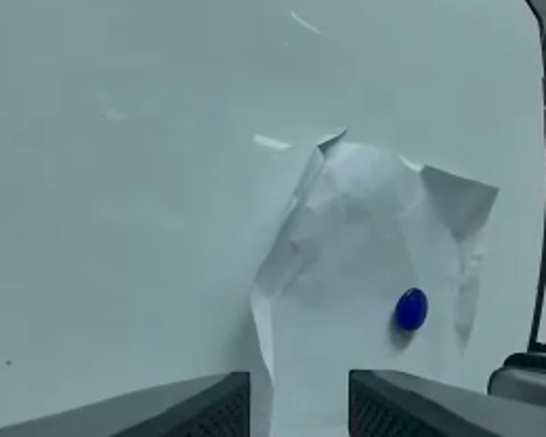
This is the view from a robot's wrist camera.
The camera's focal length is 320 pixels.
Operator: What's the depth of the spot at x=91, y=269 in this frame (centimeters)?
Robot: It's about 12.4 centimetres away.
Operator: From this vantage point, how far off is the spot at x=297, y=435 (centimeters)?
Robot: Around 15.8 centimetres.
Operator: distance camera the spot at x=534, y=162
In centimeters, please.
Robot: 33.2 centimetres, roughly.
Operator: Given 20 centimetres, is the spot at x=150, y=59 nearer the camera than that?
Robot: yes
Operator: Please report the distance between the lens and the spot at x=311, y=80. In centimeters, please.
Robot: 17.7 centimetres from the camera.
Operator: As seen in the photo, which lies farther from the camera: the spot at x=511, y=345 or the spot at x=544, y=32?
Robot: The spot at x=544, y=32, I'd say.
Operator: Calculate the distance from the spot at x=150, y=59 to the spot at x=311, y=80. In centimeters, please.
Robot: ~9.1 centimetres
